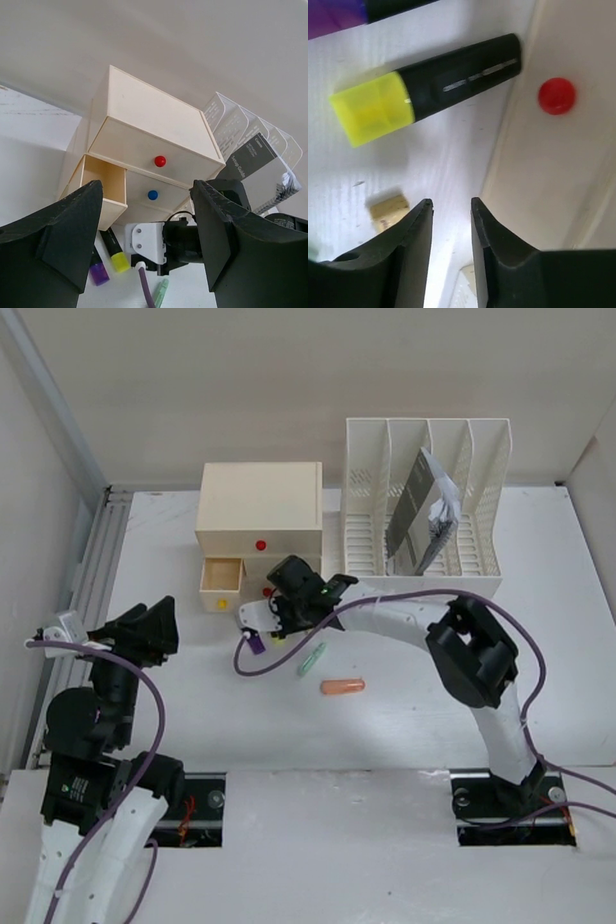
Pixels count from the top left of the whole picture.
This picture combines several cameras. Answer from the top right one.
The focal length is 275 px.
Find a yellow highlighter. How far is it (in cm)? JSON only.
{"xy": [425, 87], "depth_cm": 13.0}
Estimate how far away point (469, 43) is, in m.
0.15
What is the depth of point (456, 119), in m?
0.17
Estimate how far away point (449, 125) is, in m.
0.17
